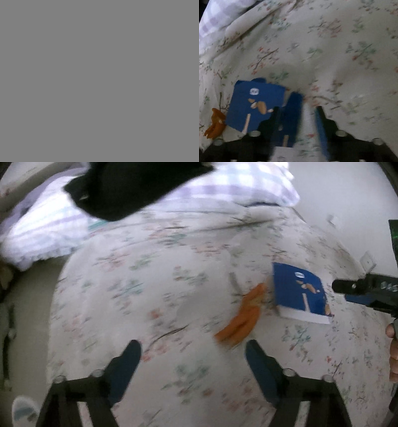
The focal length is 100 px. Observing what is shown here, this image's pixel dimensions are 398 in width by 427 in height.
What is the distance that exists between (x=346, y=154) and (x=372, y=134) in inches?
2.70

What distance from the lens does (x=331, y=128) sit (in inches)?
3.22

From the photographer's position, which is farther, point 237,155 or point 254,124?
point 254,124

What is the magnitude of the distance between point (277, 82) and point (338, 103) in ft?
0.245

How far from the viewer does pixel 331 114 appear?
0.112 meters

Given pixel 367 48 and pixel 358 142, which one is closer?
pixel 358 142

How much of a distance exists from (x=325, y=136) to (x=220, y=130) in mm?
156

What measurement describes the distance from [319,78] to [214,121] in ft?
0.555

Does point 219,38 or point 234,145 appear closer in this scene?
point 234,145

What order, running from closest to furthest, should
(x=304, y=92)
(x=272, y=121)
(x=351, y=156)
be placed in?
(x=351, y=156) → (x=272, y=121) → (x=304, y=92)

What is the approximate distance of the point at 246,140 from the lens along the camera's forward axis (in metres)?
0.066

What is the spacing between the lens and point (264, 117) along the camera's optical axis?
0.109m

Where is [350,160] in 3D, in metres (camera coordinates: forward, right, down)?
(0.049, 0.031, 0.048)

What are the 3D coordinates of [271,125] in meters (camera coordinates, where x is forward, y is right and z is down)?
(0.086, -0.022, 0.037)

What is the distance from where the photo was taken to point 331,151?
0.064m

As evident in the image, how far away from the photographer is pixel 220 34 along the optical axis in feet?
0.520

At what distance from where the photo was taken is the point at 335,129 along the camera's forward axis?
80 mm

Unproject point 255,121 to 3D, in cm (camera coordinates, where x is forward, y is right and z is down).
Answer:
(11.0, -4.6, 4.4)

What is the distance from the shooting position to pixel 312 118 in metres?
0.115

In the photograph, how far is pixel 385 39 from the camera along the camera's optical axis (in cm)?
11.2

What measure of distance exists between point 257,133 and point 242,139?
0.013 metres

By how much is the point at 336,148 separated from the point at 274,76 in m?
0.107

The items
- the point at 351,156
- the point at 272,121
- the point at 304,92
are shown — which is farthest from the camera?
the point at 304,92
